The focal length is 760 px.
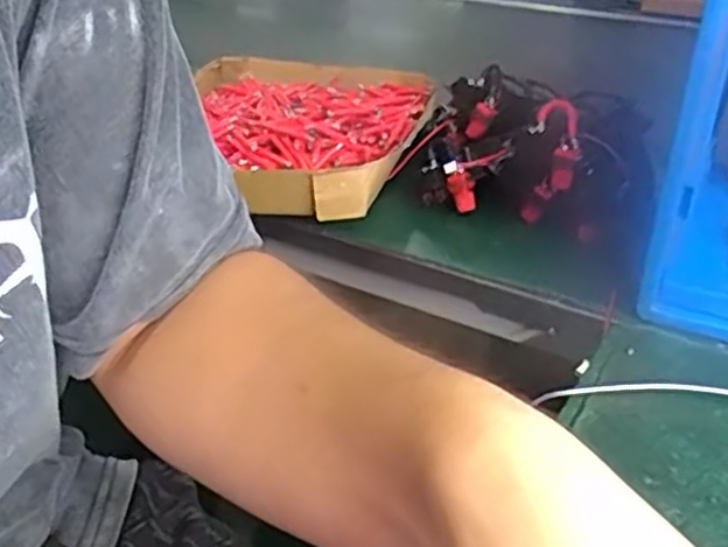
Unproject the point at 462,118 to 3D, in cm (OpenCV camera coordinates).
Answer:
(7.8, -12.4, 60.7)

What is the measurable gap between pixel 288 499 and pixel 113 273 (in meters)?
0.103

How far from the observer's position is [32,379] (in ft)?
0.917

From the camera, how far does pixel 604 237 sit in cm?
50.9

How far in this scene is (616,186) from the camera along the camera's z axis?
491 millimetres

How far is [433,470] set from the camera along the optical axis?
17.2cm

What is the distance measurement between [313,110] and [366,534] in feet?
1.648

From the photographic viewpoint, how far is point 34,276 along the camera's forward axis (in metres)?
0.258

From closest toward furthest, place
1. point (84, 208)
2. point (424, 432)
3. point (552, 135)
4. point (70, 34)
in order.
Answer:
point (424, 432) → point (70, 34) → point (84, 208) → point (552, 135)

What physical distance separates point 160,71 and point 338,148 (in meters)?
0.337

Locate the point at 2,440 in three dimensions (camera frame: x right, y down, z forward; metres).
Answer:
(-0.133, 0.061, 0.277)

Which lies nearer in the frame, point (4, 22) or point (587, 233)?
point (4, 22)

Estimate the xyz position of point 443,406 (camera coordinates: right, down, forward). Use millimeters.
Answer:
(19, 32, 184)

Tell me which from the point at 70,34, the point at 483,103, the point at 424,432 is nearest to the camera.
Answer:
the point at 424,432

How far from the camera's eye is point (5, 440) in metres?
0.278

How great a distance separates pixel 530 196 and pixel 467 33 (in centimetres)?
124.1

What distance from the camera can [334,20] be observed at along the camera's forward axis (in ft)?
5.848

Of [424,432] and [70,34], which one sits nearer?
[424,432]

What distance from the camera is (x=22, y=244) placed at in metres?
0.248

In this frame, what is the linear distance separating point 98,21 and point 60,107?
31 millimetres

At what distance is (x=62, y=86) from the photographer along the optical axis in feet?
0.782

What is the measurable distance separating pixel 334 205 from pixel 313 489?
1.015ft

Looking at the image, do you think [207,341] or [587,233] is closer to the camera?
[207,341]
